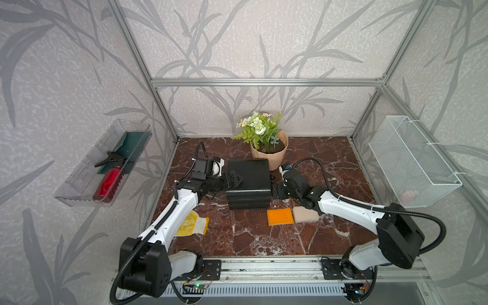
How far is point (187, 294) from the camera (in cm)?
70.7
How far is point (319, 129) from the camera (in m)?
1.243
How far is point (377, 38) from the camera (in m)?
0.828
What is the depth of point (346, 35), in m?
0.821
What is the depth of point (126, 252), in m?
0.401
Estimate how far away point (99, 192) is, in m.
0.570
